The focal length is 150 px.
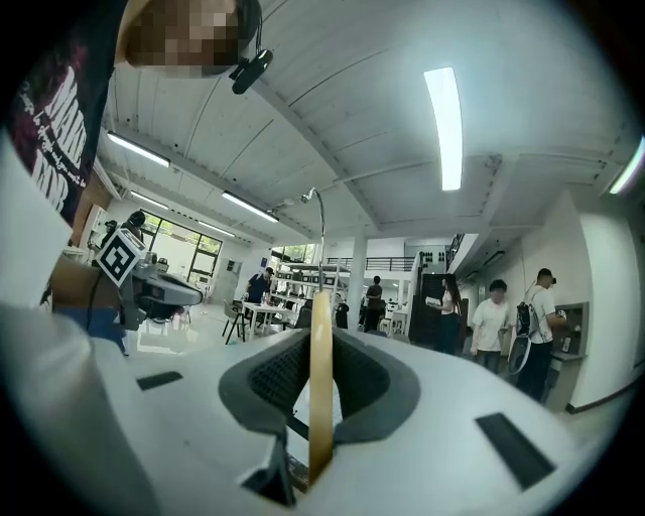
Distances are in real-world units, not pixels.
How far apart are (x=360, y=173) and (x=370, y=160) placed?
252 millimetres

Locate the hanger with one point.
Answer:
[320, 383]

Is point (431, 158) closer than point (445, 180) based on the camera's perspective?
No

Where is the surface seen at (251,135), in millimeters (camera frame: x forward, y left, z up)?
(1442, 853, 1441)

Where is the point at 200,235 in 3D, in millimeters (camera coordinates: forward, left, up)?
(4843, 4661, 783)

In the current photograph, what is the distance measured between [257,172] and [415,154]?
2.185 metres

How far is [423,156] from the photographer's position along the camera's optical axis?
4.370ft

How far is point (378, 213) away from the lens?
2.664 meters

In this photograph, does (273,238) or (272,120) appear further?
(273,238)

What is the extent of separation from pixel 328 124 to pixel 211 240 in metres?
5.910

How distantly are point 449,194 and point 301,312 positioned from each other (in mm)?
3071

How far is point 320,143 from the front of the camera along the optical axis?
147.0 cm

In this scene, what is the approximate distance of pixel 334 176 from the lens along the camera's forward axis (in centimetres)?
176.5

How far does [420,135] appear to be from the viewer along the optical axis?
1.109 metres

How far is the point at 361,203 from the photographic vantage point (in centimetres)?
225.7

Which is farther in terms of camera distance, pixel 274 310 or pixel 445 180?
pixel 274 310

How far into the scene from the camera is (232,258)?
5380 millimetres

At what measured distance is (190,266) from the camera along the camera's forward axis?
4597 millimetres
